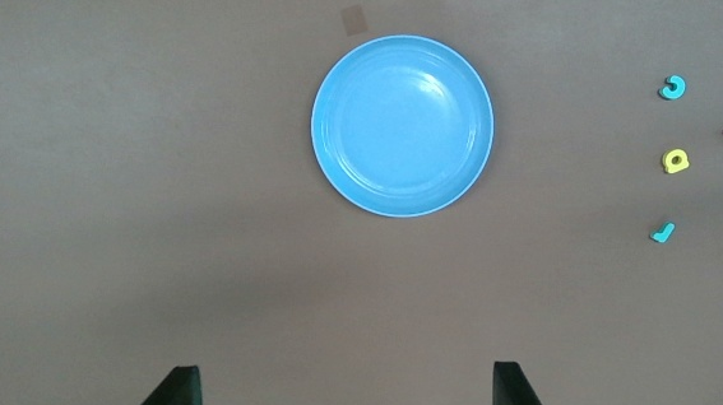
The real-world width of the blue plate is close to 0.20 metres.
